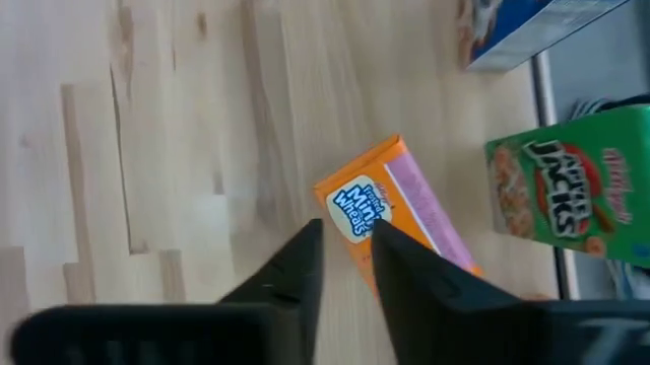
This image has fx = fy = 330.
What's the depth of the spot at (107, 253) in this frame? Answer in mm. 285 mm
Estimate the camera's range to the spot at (538, 118). Answer in mm. 270 mm
I need the actual distance from the spot at (376, 308) to the spot at (202, 70), not the on-screen one. Answer in mm. 249 mm
Find the depth of the spot at (380, 340). Answer in mm. 253 mm
